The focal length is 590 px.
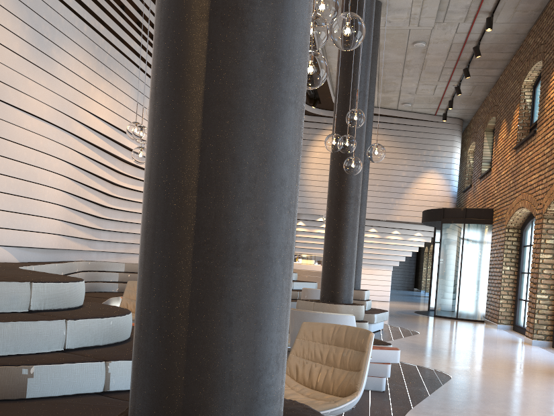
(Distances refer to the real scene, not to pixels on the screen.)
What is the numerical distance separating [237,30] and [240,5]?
0.05m

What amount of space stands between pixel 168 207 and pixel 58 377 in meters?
1.91

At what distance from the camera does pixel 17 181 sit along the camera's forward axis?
6299 millimetres

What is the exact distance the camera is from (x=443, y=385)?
228 inches

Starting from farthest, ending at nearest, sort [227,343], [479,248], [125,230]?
[479,248], [125,230], [227,343]

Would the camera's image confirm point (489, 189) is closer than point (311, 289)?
No

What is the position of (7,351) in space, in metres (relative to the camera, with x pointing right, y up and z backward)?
(-1.34, -0.71, -2.87)

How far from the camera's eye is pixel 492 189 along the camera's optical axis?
14860mm

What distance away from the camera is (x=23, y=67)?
6406 millimetres

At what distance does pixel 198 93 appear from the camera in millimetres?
1302

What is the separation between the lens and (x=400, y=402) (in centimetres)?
493

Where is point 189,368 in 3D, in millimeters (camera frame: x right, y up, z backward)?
(-190, -345, -1244)

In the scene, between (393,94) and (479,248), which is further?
(393,94)

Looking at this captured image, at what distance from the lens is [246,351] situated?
1270mm

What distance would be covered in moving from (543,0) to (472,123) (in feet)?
27.3

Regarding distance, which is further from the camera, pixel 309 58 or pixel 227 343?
pixel 309 58

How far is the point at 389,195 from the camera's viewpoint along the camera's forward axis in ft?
62.9

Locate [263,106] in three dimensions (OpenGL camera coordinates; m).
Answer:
(-0.03, 0.22, -1.32)

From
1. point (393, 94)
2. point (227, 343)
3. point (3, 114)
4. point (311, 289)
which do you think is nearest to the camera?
point (227, 343)

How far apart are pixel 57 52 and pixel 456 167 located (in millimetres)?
14962

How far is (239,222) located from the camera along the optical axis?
128 centimetres

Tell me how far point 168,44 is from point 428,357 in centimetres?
704

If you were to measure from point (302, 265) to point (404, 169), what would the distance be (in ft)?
14.9
